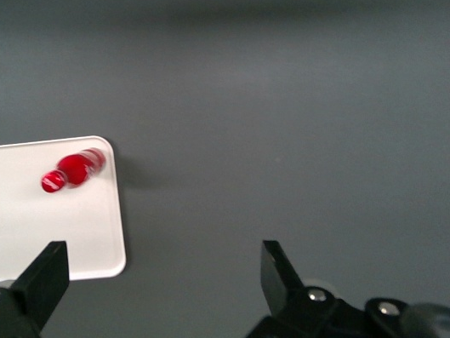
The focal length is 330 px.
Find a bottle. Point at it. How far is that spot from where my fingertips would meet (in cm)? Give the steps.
Where the fingertips would meet: pixel (161, 246), depth ≈ 15.5 cm
Bottle: pixel (76, 168), depth ≈ 48.2 cm
Forward = object depth - fingertip depth = 48.2 - 15.5 = 32.7 cm
Right of the fingertips ≈ -14.5 cm
Down from the fingertips ≈ -0.3 cm
Total distance = √(forward² + right² + down²) = √(32.7² + (-14.5)² + (-0.3)²) = 35.8 cm
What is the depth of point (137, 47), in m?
0.598
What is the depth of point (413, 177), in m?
0.610
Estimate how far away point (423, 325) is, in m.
0.081
